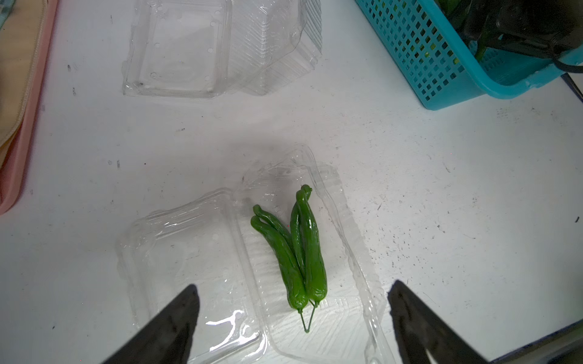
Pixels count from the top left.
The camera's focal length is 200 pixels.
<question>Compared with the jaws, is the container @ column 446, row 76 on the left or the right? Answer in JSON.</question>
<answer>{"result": "right"}</answer>
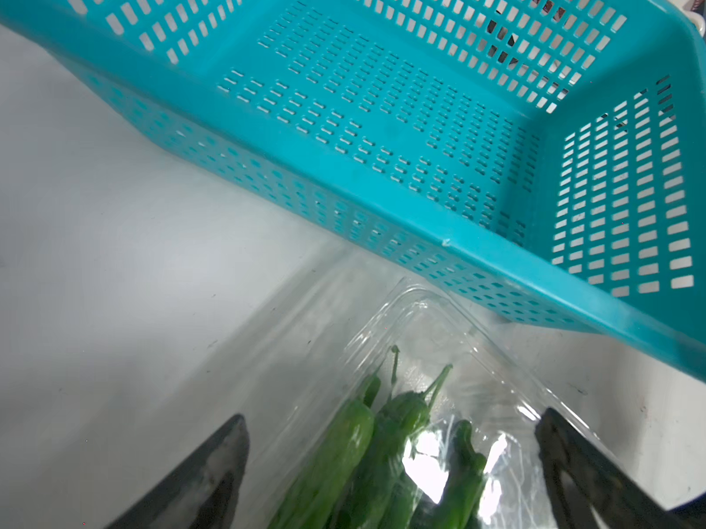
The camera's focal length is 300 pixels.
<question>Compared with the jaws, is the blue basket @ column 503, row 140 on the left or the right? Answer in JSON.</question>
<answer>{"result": "right"}</answer>
